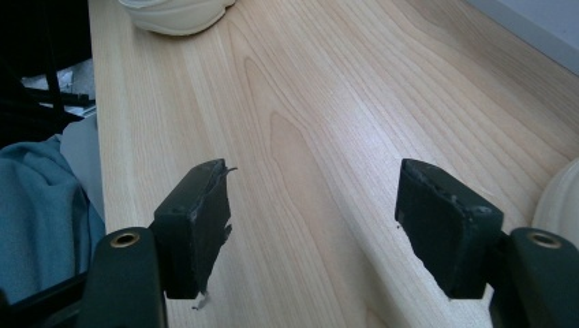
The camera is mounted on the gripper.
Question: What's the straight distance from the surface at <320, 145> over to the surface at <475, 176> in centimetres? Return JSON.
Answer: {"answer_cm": 8.5}

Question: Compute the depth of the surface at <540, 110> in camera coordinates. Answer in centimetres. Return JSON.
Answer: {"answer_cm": 16.3}

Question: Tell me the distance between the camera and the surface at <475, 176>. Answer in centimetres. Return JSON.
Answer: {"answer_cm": 15.4}

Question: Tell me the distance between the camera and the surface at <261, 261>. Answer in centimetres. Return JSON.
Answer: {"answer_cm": 15.6}

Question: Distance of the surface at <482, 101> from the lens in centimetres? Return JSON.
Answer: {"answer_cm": 17.2}

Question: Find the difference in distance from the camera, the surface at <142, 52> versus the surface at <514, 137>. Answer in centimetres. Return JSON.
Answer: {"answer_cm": 9.6}

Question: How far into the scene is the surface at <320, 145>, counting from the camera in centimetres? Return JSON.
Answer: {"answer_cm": 18.0}

